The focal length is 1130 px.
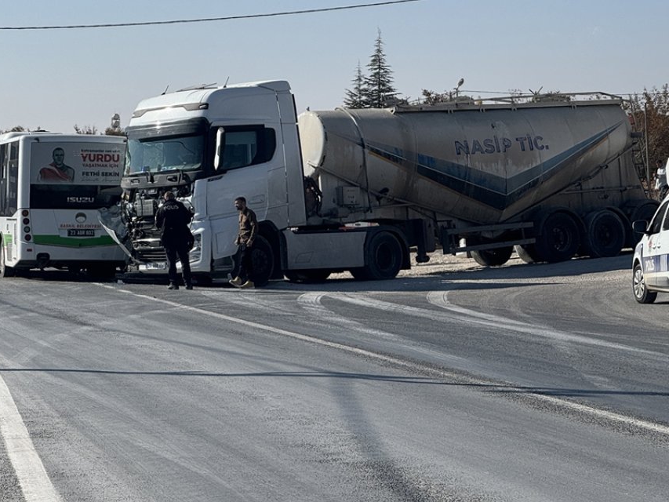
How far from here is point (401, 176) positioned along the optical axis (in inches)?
936

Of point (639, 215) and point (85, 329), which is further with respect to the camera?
point (639, 215)

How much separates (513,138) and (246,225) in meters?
8.50

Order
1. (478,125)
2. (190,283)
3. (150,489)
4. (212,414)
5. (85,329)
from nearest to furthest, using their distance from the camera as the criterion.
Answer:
(150,489) < (212,414) < (85,329) < (190,283) < (478,125)

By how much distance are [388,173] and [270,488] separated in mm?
17660

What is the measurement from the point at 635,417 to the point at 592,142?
2008 cm

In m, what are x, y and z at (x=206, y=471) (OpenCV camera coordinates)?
(-0.74, 1.27, 6.53)

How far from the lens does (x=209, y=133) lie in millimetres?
20306

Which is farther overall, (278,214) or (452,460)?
(278,214)

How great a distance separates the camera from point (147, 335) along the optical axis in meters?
13.2

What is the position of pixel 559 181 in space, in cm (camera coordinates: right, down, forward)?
(533, -165, 2715)

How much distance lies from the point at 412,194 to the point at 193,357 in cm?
1346

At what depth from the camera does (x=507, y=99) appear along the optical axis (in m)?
26.5

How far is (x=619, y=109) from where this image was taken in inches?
1124

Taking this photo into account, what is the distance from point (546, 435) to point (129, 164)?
50.6 ft

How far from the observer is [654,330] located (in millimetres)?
14048

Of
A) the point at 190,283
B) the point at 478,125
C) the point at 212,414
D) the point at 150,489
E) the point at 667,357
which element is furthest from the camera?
the point at 478,125

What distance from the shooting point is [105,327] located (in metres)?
14.1

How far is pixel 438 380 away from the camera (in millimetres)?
9859

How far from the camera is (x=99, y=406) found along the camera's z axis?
27.9 ft

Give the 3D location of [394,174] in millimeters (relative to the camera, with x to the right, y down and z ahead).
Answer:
(1253, -1591, 23635)

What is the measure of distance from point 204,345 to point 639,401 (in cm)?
498
